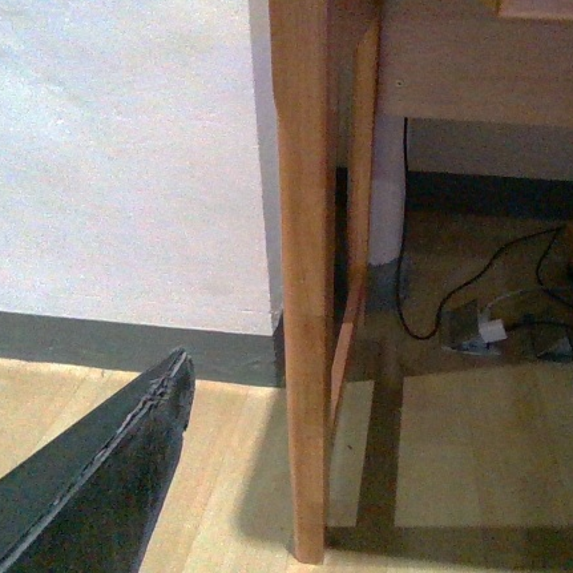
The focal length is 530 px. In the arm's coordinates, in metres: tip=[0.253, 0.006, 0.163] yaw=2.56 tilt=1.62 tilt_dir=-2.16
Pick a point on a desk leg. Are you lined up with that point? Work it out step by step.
Desk leg: at (303, 254)
Spot straight below the gripper: below the image
Gap right in the image ≈ -0.043 m
Gap up in the image ≈ 0.282 m
Image right, in the arm's axes = (cos(yaw), sin(yaw)) = (cos(2.56), sin(2.56)) = (-0.836, 0.549)
Image up, in the arm's axes = (-sin(yaw), cos(yaw)) = (-0.549, -0.836)
Move = gap right × image right + gap up × image up = -0.043 × (-0.836, 0.549) + 0.282 × (-0.549, -0.836) = (-0.119, -0.259) m
Target = tip + move = (0.253, 0.006) + (-0.119, -0.259) = (0.134, -0.253) m
Length of the move = √((-0.119)² + (-0.259)²) = 0.285 m
Lined up (within 0.02 m)? 0.285 ≥ 0.02, so no
